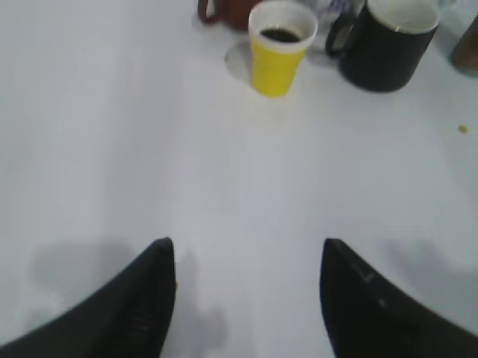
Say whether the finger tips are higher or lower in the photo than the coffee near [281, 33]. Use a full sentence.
In the photo, the finger tips appear lower than the coffee near [281, 33].
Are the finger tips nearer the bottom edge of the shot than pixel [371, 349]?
No.
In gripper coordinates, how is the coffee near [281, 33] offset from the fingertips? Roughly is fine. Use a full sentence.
To bring the fingertips to the coffee near [281, 33], the gripper must move 41 mm to the right, 67 mm up and 333 mm forward.
